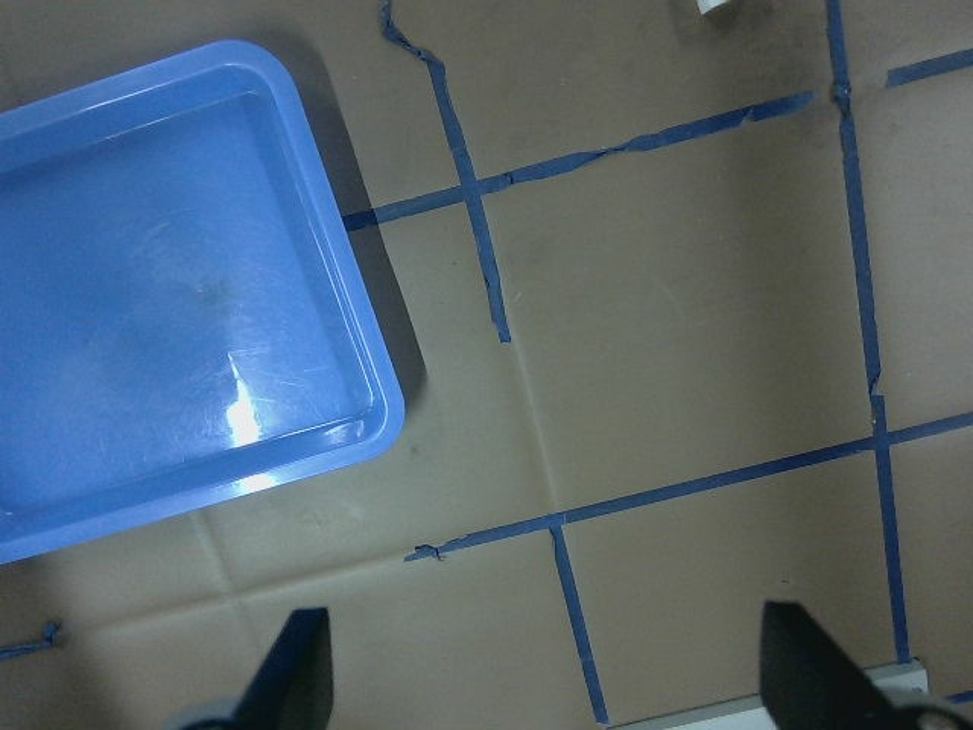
With the gripper as reference, the blue tray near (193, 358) sits to the left.
Along the tool axis, the blue tray sits beyond the tool tip by 32 centimeters.
